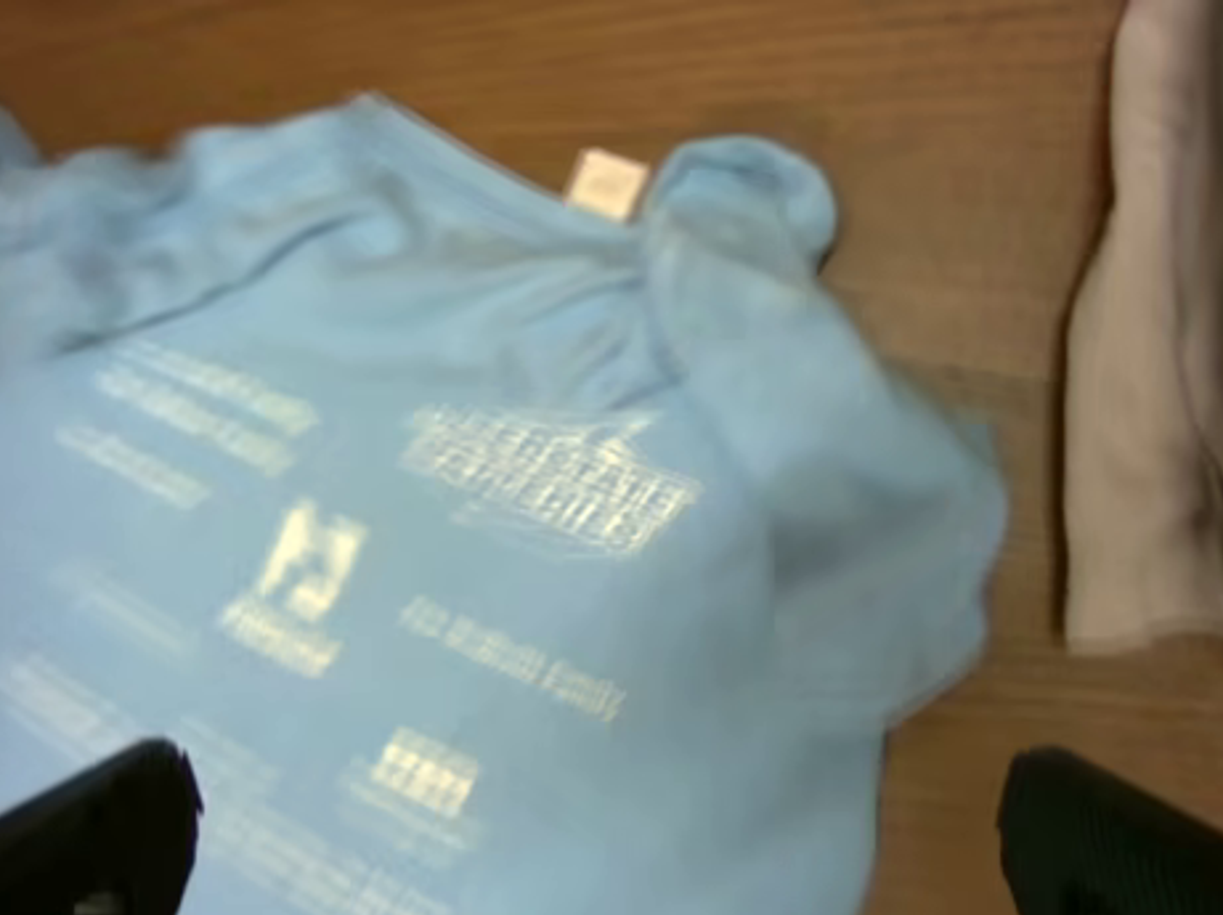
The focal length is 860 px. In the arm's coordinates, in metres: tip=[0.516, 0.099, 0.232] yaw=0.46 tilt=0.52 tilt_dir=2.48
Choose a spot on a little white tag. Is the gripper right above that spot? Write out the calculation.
Little white tag: pixel (608, 176)
Where the gripper would land: (752, 590)
Error right in the image ≈ -0.056 m
Error up in the image ≈ 0.163 m
Image right, in the arm's axes = (cos(yaw), sin(yaw)) = (cos(0.46), sin(0.46)) = (0.896, 0.444)
Image up, in the arm's axes = (-sin(yaw), cos(yaw)) = (-0.444, 0.896)
Move = error right × image right + error up × image up = -0.056 × (0.896, 0.444) + 0.163 × (-0.444, 0.896) = (-0.123, 0.121) m
Goal = tip + move = (0.516, 0.099) + (-0.123, 0.121) = (0.393, 0.220) m
Length of the move = √((-0.123)² + 0.121²) = 0.173 m
Lined up (within 0.02 m)? 0.173 ≥ 0.02, so no
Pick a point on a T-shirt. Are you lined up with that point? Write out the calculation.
T-shirt: pixel (431, 494)
Where the gripper would land: (752, 590)
Error right in the image ≈ -0.133 m
Error up in the image ≈ 0.037 m
Image right, in the arm's axes = (cos(yaw), sin(yaw)) = (cos(0.46), sin(0.46)) = (0.896, 0.444)
Image up, in the arm's axes = (-sin(yaw), cos(yaw)) = (-0.444, 0.896)
Move = error right × image right + error up × image up = -0.133 × (0.896, 0.444) + 0.037 × (-0.444, 0.896) = (-0.136, -0.026) m
Goal = tip + move = (0.516, 0.099) + (-0.136, -0.026) = (0.380, 0.073) m
Length of the move = √((-0.136)² + (-0.026)²) = 0.138 m
Lined up (within 0.02 m)? 0.138 ≥ 0.02, so no
